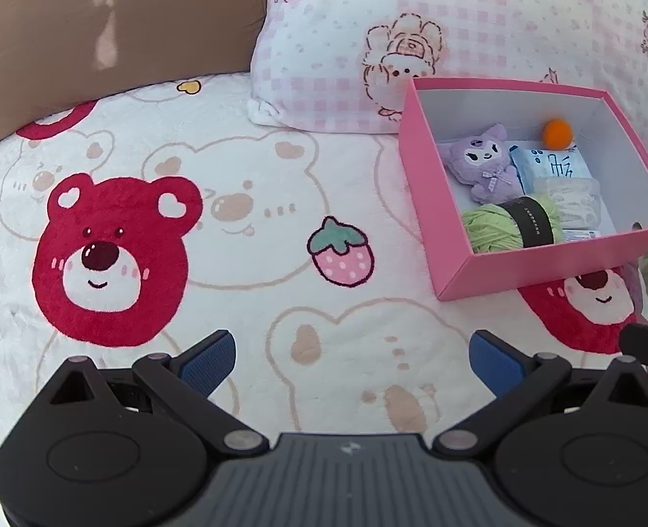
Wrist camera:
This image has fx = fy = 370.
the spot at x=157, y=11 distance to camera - 37 cm
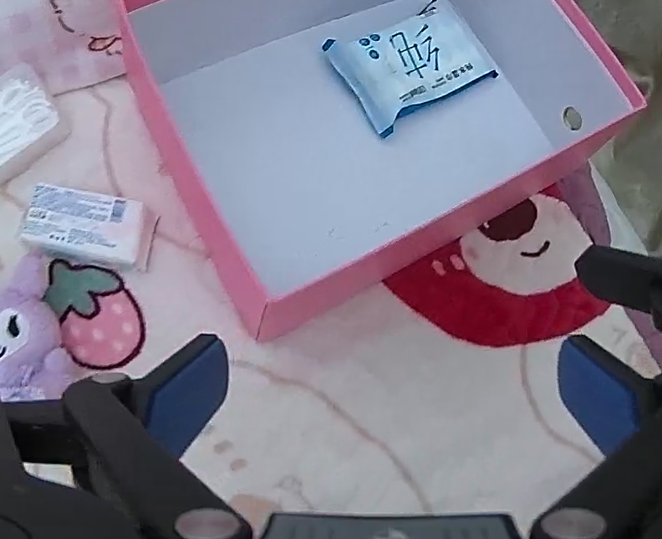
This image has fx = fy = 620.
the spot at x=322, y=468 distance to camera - 37 cm
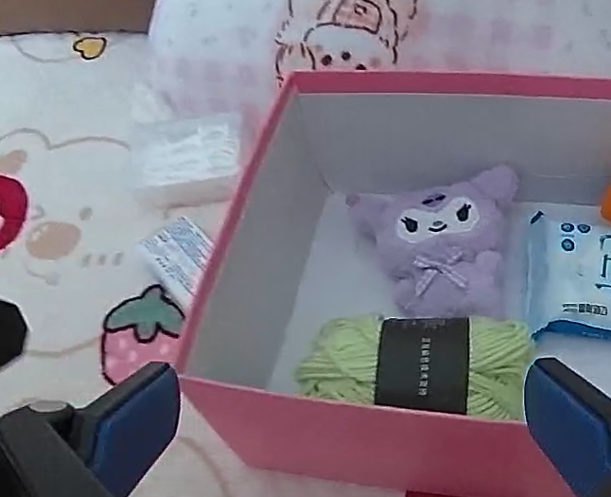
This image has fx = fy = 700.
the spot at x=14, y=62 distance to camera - 66 cm
